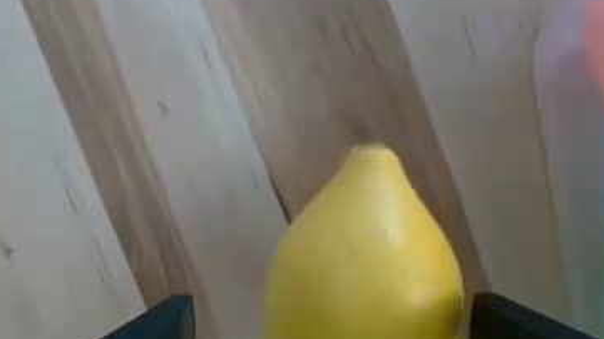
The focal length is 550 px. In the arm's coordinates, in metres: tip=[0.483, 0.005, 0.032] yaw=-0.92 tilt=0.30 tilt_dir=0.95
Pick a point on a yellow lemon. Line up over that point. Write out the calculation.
Yellow lemon: at (365, 289)
Going straight down, the gripper lands at: (335, 315)
Gap right in the image ≈ 0.006 m
Gap up in the image ≈ 0.006 m
Image right, in the arm's axes = (cos(yaw), sin(yaw)) = (cos(-0.92), sin(-0.92)) = (0.606, -0.796)
Image up, in the arm's axes = (-sin(yaw), cos(yaw)) = (0.796, 0.606)
Move = gap right × image right + gap up × image up = 0.006 × (0.606, -0.796) + 0.006 × (0.796, 0.606) = (0.008, -0.001) m
Goal = tip + move = (0.483, 0.005) + (0.008, -0.001) = (0.491, 0.004) m
Distance to move = √(0.008² + (-0.001)²) = 0.008 m
Lined up before the move (within 0.02 m)? 0.008 < 0.02, so yes
